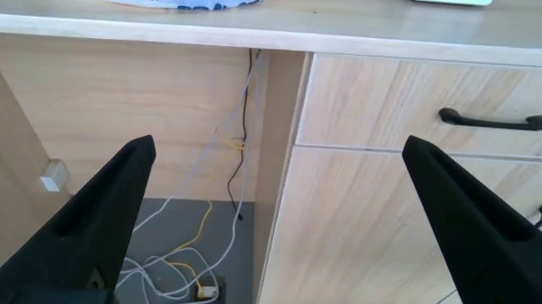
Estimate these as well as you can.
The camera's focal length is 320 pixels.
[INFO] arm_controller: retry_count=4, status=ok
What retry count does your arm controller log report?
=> 4
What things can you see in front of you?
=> Wooden desk, drawers, dark handles, tangled cables, grey floor
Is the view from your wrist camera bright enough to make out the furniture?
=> Yes, it's well lit
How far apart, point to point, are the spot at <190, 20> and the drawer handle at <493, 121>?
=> 35.2 cm
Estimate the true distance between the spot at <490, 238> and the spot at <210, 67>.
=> 89.7 cm
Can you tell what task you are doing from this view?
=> Not clear; gripper open, holding nothing
